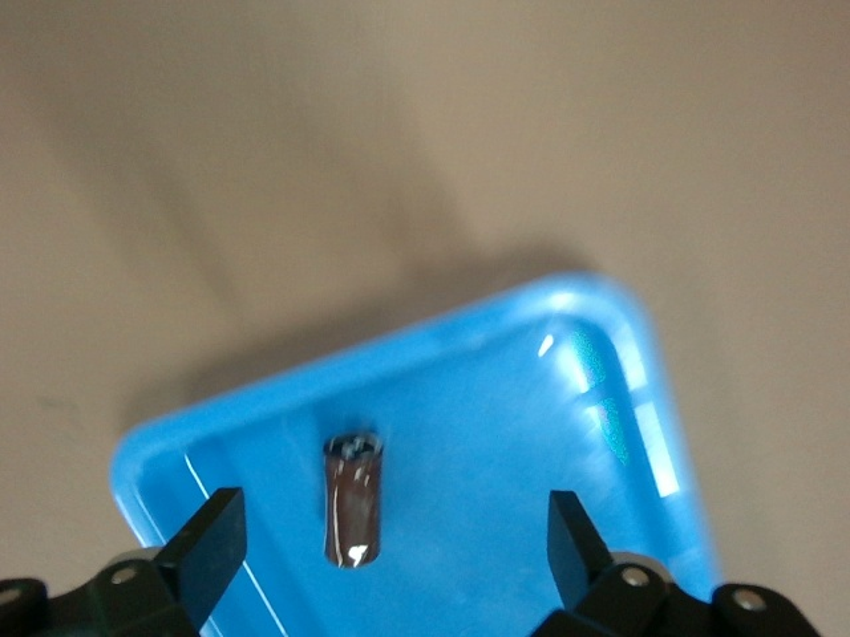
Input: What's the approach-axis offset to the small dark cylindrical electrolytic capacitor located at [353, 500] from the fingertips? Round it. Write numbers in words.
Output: seven centimetres
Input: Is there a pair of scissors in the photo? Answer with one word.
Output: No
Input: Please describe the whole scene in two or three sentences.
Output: A shiny blue tray with rounded corners sits on a plain beige surface, with a small dark brown cylinder inside it. Two black gripper fingers reach in from the bottom corners of the view. Shadows fall across the surface beyond the tray, and bright reflections show near the tray's right edge.
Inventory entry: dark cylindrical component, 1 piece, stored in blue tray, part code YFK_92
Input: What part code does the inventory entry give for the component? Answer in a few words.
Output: YFK_92
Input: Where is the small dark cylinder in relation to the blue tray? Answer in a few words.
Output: In the blue tray
